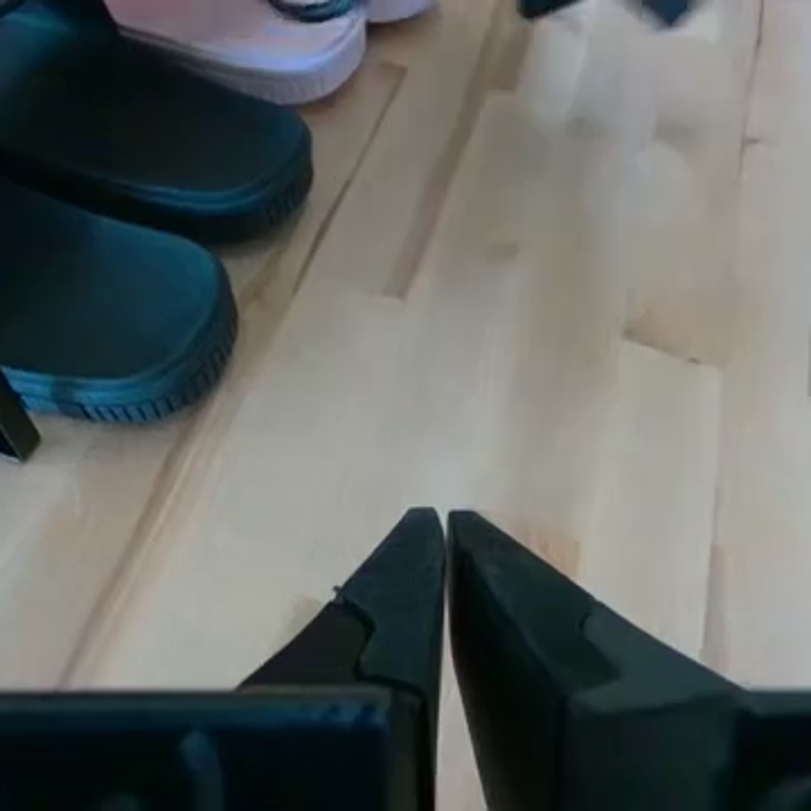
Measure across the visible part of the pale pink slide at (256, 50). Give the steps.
True size: about 9.8 cm
Edge pixels: (154, 46), (361, 56)
Apparent size = sqrt((361 - 154)^2 + (56 - 46)^2) = 207 px
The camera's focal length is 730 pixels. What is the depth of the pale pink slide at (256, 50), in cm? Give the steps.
Depth = focal length * true size / apparent size = 730 * 9.8 / 207 = 34.6 cm
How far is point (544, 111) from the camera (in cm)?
36.8
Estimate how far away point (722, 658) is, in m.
0.23
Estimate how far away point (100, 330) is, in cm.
25.0
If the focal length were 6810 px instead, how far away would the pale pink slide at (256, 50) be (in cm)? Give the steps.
Depth = focal length * true size / apparent size = 6810 * 9.8 / 207 = 322.4 cm
